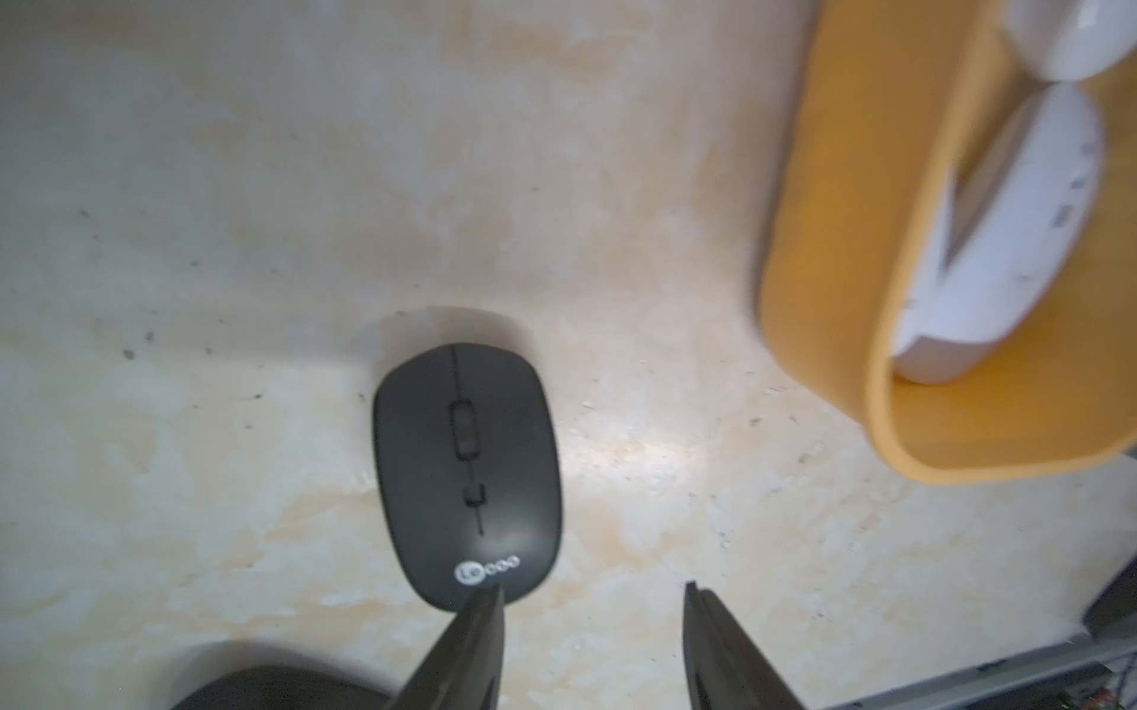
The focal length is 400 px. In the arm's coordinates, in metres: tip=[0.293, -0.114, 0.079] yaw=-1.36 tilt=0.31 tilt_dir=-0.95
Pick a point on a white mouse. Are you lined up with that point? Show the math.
White mouse: at (1028, 193)
Where the gripper would land: (544, 488)
Gap right in the image: about 0.174 m
Gap up in the image: about 0.088 m
Image right, in the arm's axes = (cos(yaw), sin(yaw)) = (cos(-1.36), sin(-1.36)) = (0.209, -0.978)
Image up, in the arm's axes = (-sin(yaw), cos(yaw)) = (0.978, 0.209)
Move = gap right * image right + gap up * image up = 0.174 * (0.209, -0.978) + 0.088 * (0.978, 0.209) = (0.122, -0.152) m
New position = tip + move = (0.293, -0.114) + (0.122, -0.152) = (0.415, -0.266) m
Length of the move = sqrt(0.122^2 + (-0.152)^2) = 0.195 m
Lined up (within 0.02 m)? 0.195 >= 0.02, so no
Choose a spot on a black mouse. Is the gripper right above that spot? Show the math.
Black mouse: at (468, 467)
Where the gripper would land: (544, 488)
Gap right in the image: about -0.023 m
Gap up in the image: about 0.011 m
Image right, in the arm's axes = (cos(yaw), sin(yaw)) = (cos(-1.36), sin(-1.36)) = (0.209, -0.978)
Image up, in the arm's axes = (-sin(yaw), cos(yaw)) = (0.978, 0.209)
Move = gap right * image right + gap up * image up = -0.023 * (0.209, -0.978) + 0.011 * (0.978, 0.209) = (0.006, 0.025) m
New position = tip + move = (0.293, -0.114) + (0.006, 0.025) = (0.299, -0.089) m
Length of the move = sqrt(0.006^2 + 0.025^2) = 0.026 m
Lined up (within 0.02 m)? 0.026 >= 0.02, so no
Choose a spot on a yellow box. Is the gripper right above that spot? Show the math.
Yellow box: at (918, 82)
Where the gripper would land: (544, 488)
Gap right in the image: about 0.081 m
Gap up in the image: about 0.106 m
Image right, in the arm's axes = (cos(yaw), sin(yaw)) = (cos(-1.36), sin(-1.36)) = (0.209, -0.978)
Image up, in the arm's axes = (-sin(yaw), cos(yaw)) = (0.978, 0.209)
Move = gap right * image right + gap up * image up = 0.081 * (0.209, -0.978) + 0.106 * (0.978, 0.209) = (0.121, -0.057) m
New position = tip + move = (0.293, -0.114) + (0.121, -0.057) = (0.414, -0.171) m
Length of the move = sqrt(0.121^2 + (-0.057)^2) = 0.134 m
Lined up (within 0.02 m)? 0.134 >= 0.02, so no
